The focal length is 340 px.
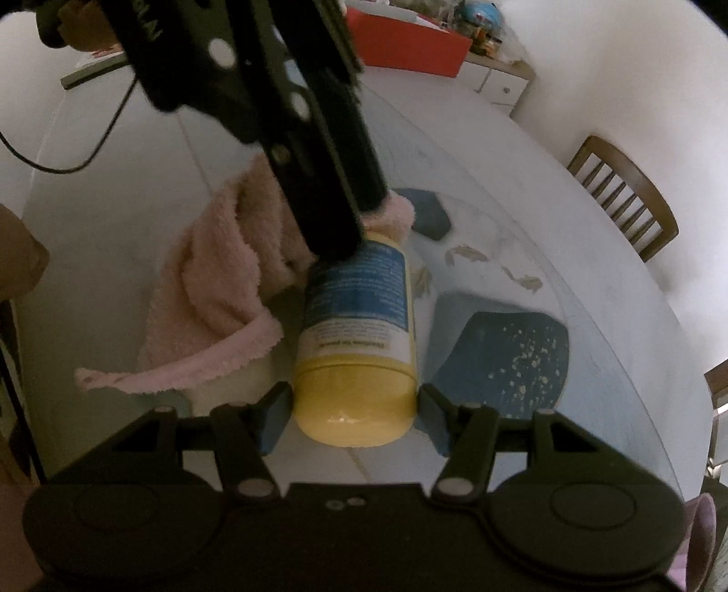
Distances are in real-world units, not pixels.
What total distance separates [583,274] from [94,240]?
505 mm

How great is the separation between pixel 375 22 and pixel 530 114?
92.7cm

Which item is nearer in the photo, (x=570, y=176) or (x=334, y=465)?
(x=334, y=465)

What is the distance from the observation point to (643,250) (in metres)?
0.855

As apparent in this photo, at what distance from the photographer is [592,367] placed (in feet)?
0.896

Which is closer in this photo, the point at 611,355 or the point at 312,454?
the point at 312,454

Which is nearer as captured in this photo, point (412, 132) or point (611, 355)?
point (611, 355)

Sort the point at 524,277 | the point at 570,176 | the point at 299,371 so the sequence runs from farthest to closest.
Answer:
the point at 570,176 → the point at 524,277 → the point at 299,371

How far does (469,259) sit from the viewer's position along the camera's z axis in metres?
0.294

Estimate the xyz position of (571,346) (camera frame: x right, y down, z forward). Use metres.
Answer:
(0.205, 0.032, 0.278)

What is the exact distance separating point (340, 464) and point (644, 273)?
1.918ft

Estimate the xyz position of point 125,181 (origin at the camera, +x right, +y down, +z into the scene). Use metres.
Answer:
(-0.213, -0.120, 0.237)

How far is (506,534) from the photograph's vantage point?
0.041m

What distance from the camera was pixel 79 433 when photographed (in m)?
0.138

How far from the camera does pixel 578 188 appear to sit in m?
0.489

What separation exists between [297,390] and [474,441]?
83mm

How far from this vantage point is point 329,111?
0.467ft

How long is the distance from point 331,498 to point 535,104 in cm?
143.7

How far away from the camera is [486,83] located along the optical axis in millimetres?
862

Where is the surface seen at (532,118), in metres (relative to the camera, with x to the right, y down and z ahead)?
(0.679, -0.760, 1.036)

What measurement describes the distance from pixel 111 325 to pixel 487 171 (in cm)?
44.4

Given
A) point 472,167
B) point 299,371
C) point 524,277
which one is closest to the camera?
point 299,371

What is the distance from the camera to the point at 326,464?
177 mm
